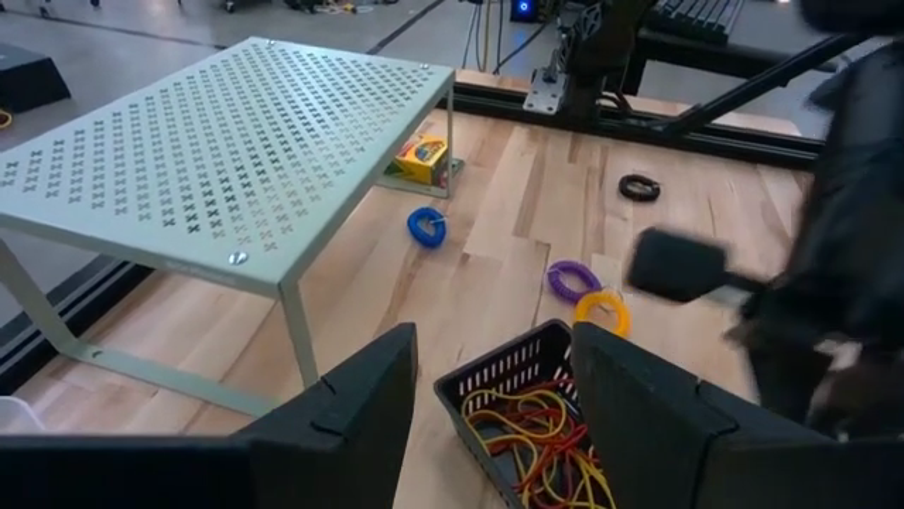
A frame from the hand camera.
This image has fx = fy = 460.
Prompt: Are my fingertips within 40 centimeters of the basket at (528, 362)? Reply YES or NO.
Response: YES

